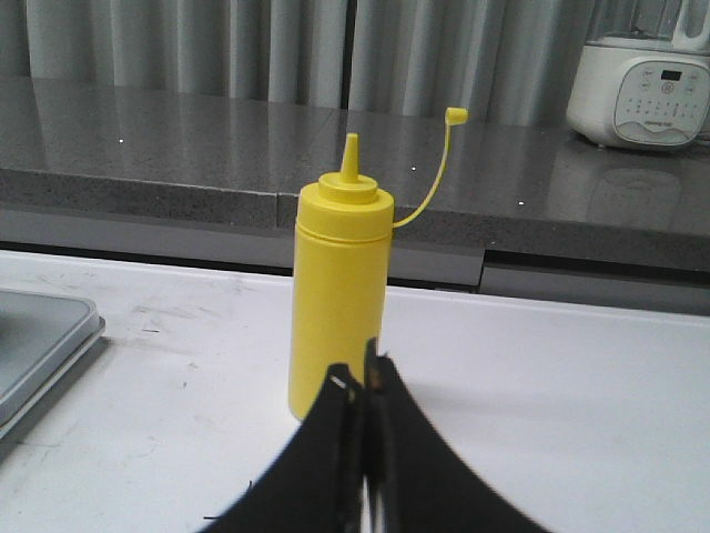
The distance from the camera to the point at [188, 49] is 1118 millimeters.
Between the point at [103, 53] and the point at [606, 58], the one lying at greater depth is the point at [103, 53].
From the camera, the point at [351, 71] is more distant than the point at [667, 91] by 272 millimeters.
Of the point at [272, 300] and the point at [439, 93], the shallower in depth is the point at [272, 300].
